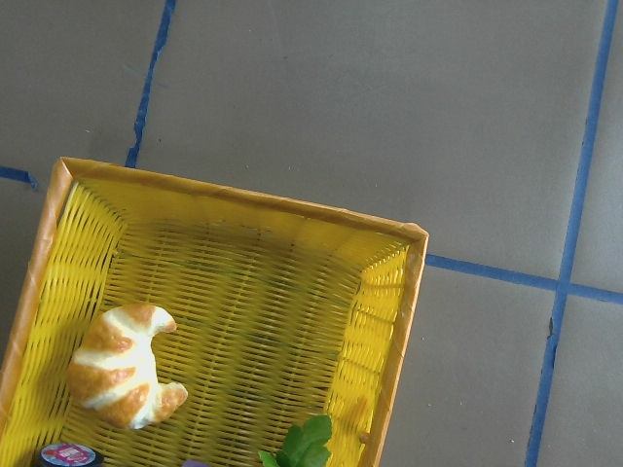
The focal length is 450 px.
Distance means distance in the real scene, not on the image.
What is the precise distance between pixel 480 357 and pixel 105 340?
312 millimetres

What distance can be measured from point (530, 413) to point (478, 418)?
0.150 feet

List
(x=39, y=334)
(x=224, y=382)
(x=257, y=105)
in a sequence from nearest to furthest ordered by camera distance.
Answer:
(x=39, y=334) < (x=224, y=382) < (x=257, y=105)

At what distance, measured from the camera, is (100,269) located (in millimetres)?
389

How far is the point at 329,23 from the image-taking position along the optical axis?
417 mm

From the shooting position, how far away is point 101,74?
41.4 cm

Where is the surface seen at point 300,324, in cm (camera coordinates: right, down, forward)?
(-1.1, 8.0, 39.0)

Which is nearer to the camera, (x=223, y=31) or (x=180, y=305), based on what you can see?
(x=180, y=305)

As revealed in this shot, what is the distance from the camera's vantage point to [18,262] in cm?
40.2

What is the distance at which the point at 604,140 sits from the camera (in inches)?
16.16

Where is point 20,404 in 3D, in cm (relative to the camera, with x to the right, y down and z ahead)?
(-21.8, 12.9, 33.4)

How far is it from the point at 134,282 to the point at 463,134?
0.322 metres

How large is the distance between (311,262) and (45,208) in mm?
211

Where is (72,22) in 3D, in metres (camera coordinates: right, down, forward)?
(-0.224, -0.195, 0.417)

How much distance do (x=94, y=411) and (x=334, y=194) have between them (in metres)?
0.278

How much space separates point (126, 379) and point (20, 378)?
7.4cm

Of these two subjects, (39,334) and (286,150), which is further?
(286,150)

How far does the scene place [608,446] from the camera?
0.392 meters

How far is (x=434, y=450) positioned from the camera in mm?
391

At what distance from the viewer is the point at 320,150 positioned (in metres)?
0.410

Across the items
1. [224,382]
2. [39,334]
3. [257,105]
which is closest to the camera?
[39,334]

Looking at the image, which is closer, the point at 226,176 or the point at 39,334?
the point at 39,334

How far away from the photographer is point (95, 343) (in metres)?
0.346
